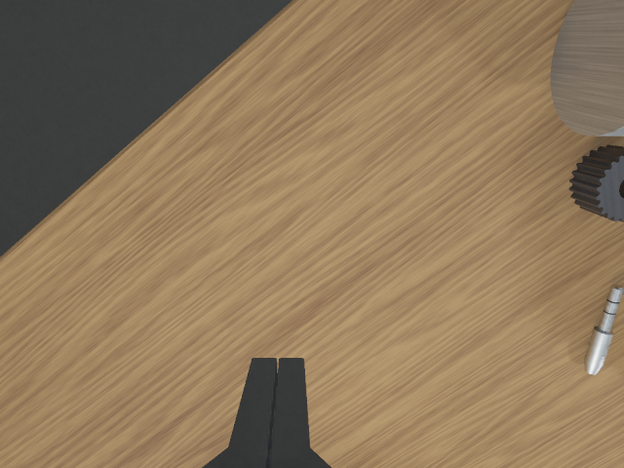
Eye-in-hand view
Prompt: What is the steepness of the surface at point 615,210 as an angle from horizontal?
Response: 0°

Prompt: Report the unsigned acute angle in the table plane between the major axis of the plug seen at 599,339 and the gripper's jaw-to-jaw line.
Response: 88°

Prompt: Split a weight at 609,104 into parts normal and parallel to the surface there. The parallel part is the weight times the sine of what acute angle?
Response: 90°

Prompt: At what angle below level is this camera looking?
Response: 70°

